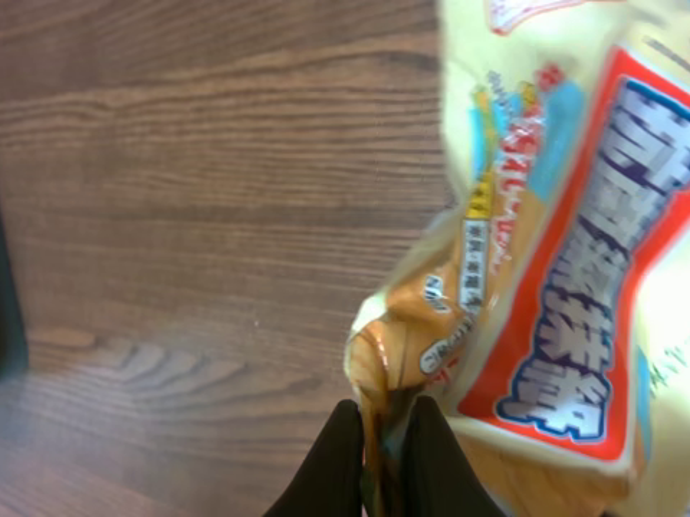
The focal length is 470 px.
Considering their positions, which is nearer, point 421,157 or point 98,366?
point 421,157

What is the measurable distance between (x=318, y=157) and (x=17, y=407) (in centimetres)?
36.7

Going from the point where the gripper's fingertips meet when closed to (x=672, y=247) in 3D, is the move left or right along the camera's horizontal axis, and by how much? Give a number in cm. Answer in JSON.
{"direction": "right", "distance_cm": 10.1}

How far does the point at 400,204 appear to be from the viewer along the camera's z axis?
20.7 cm

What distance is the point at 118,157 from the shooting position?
0.29 meters

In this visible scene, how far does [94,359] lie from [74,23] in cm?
22.0

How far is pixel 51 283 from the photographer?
35.0 centimetres

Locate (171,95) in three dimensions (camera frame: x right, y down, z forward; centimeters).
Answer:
(-9.4, -8.9, 25.9)

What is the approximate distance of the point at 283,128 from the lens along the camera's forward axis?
0.752ft

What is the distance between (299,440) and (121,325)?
147 mm

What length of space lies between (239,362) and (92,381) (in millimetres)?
146

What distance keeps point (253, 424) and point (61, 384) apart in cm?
18.8

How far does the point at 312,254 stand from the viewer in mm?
236

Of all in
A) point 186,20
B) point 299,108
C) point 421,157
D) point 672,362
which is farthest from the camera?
point 186,20

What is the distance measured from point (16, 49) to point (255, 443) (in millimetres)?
296

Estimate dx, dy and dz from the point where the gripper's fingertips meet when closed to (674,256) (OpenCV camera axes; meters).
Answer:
(0.103, -0.035, 0.050)

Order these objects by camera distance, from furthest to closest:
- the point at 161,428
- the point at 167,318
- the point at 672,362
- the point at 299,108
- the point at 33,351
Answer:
the point at 33,351 > the point at 161,428 > the point at 167,318 > the point at 299,108 > the point at 672,362

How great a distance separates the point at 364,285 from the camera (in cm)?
22.5

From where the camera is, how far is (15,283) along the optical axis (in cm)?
37.2

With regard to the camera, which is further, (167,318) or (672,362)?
(167,318)

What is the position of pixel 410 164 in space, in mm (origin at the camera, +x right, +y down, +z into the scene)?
(29, -41, 202)

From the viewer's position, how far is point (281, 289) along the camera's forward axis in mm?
249

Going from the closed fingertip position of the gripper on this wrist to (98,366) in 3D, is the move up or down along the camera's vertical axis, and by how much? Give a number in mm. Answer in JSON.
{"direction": "down", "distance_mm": 43}

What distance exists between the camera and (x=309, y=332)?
246 mm

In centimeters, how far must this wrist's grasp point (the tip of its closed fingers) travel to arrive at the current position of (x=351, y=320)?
13.7

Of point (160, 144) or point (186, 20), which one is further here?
point (160, 144)

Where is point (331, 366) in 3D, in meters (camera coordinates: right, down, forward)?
(-0.007, 0.056, 0.243)
